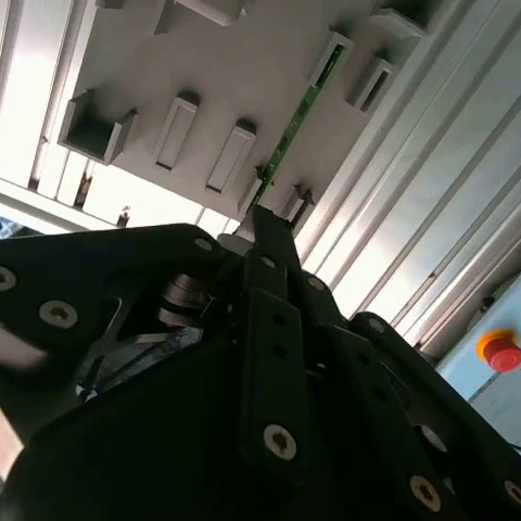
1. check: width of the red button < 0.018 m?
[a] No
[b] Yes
[a]
